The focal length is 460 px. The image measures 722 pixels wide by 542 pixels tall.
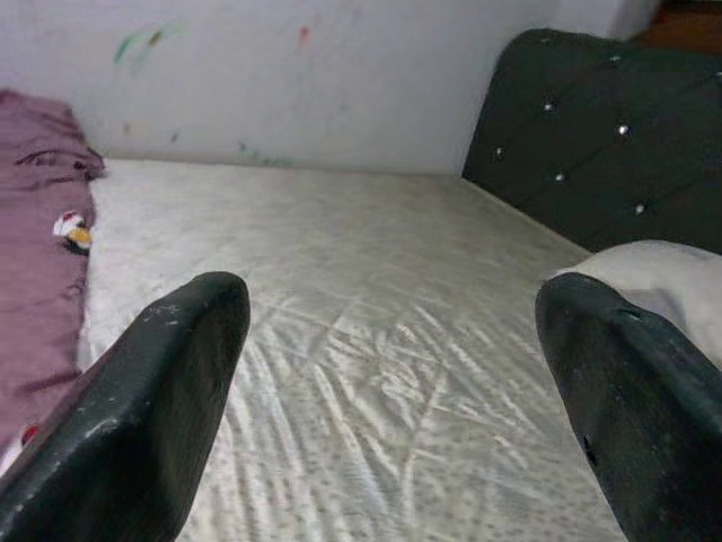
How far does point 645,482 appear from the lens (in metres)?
0.07

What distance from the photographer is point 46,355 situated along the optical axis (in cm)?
54.5

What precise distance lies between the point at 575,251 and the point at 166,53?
123.0 cm

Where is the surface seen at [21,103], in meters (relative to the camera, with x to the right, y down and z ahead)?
(-0.766, -0.375, 1.024)

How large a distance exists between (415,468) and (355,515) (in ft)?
0.33

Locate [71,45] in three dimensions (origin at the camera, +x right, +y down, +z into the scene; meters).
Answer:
(-0.675, -0.520, 1.055)

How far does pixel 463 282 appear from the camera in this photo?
0.99 metres

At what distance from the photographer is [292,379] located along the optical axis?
629 millimetres

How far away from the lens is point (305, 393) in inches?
24.15

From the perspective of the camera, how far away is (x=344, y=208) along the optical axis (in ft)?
4.04

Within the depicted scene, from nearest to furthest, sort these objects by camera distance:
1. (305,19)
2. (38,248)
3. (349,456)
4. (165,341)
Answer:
(165,341) → (349,456) → (38,248) → (305,19)

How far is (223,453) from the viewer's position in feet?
1.67

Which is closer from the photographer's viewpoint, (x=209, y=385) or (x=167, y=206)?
(x=209, y=385)

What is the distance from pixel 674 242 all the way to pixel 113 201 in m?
1.33

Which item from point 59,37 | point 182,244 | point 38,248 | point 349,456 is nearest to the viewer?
point 349,456

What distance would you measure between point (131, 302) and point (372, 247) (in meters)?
0.53

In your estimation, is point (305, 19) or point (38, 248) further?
point (305, 19)

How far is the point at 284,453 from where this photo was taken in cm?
52.4

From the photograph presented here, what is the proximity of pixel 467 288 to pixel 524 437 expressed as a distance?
39.8 centimetres

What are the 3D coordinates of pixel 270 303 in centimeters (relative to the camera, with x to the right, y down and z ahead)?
(-15.8, 5.6, 77.4)

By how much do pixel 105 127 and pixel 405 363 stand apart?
99.6 cm

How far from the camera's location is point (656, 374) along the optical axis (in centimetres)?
6.6
